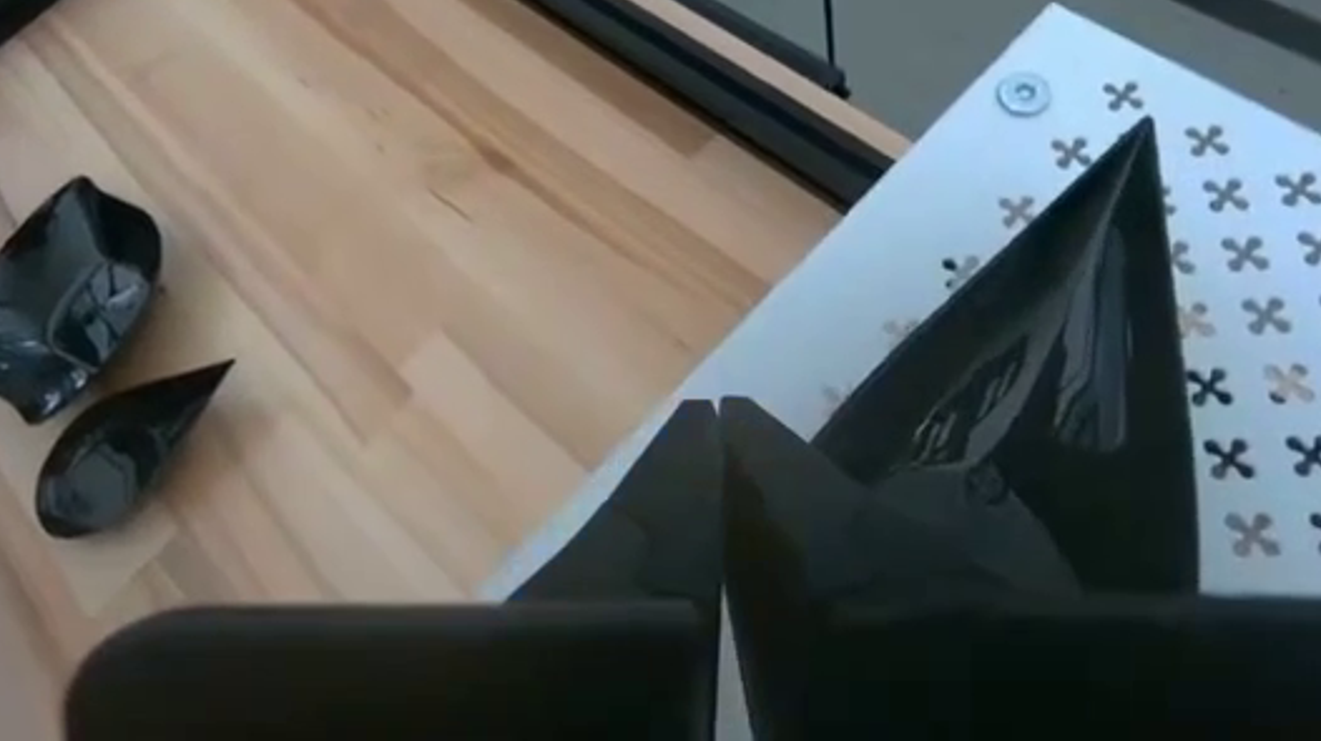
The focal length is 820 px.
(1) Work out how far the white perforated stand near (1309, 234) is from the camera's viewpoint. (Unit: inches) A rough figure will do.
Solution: 5 in
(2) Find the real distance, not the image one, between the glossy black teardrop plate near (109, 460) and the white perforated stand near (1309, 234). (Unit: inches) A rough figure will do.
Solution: 14 in
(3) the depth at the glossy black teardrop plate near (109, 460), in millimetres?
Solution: 304 mm
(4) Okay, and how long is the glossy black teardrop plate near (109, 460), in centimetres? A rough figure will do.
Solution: 7 cm
